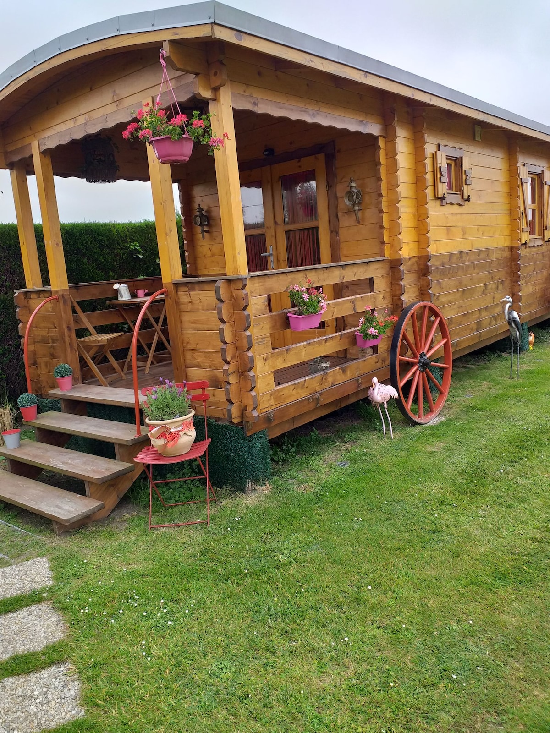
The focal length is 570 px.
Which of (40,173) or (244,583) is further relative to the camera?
(40,173)

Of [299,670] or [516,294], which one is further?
[516,294]

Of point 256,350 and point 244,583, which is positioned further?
point 256,350

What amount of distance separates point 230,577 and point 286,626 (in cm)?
55

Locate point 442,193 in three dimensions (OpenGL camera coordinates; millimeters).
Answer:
(1865, 1926, -6363)

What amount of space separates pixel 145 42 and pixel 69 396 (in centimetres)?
294

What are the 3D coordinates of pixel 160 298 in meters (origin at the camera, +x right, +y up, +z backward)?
(-1.40, 0.84, -7.02)

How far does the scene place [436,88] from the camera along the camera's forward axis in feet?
19.1

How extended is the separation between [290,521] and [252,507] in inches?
14.1

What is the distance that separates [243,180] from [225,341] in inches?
140

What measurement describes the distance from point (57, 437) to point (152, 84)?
9.99 ft

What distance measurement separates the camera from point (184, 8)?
11.5 feet

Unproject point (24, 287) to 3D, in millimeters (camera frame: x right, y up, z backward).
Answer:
(-2963, 931, -6773)

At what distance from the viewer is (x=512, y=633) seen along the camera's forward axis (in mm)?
2535

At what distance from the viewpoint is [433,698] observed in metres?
2.20

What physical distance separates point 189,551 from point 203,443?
0.79 metres

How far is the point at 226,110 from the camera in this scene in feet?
13.0

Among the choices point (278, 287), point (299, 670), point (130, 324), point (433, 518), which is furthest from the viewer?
point (130, 324)

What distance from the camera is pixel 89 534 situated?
3.80m

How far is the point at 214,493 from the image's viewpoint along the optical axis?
166 inches

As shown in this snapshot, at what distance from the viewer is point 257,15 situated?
375 cm

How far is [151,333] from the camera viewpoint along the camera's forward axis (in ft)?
22.2

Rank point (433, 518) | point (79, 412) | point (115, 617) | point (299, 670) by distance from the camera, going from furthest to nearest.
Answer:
1. point (79, 412)
2. point (433, 518)
3. point (115, 617)
4. point (299, 670)
